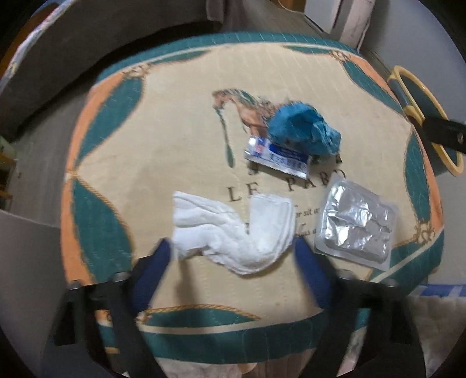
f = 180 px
If the crumpled blue paper located at (303, 131) must leave the photo by the nearest side, which way does it travel, right or left?
(a) right (b) left
a
If I add a logo on one half, which half makes it overlap the part of the crumpled blue paper located at (303, 131), left or right?
(a) right (b) left
a
